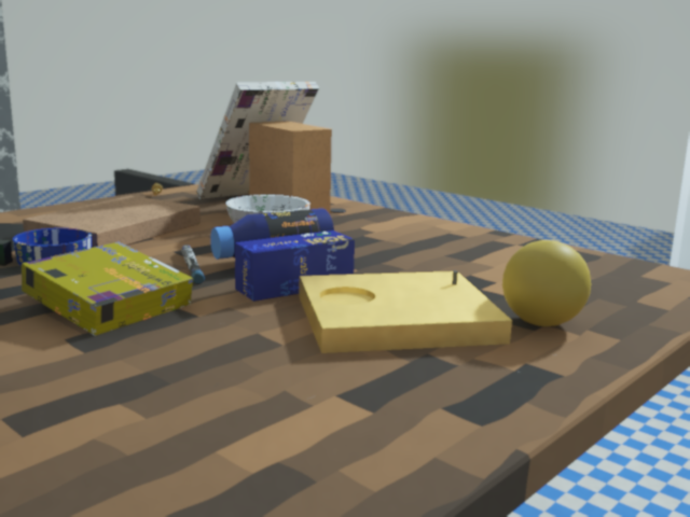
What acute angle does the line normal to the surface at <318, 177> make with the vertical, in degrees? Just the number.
90
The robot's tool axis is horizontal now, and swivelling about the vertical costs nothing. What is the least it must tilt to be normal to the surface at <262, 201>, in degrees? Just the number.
16
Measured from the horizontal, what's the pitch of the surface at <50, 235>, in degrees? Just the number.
86
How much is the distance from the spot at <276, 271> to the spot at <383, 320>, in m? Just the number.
0.130
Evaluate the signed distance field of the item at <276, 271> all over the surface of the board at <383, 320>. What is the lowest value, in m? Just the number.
0.007
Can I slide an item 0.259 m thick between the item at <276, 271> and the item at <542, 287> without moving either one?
No
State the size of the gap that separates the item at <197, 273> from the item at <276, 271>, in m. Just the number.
0.033
